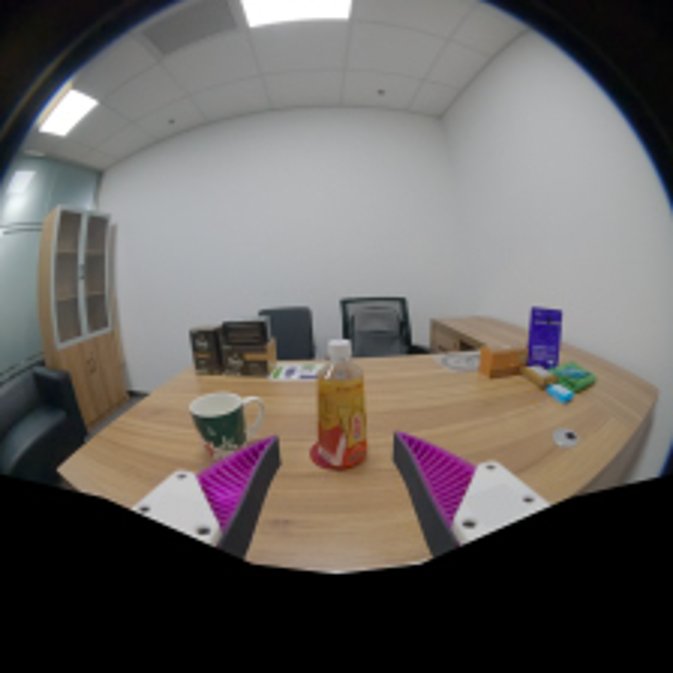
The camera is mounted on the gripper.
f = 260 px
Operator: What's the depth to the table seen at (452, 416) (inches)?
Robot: 18.9in.
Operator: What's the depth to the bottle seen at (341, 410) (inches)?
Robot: 13.0in.
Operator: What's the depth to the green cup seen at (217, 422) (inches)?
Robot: 13.0in.
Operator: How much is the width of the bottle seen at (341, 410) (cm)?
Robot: 5.5cm.
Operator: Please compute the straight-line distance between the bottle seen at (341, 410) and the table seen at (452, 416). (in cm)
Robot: 28.1cm.
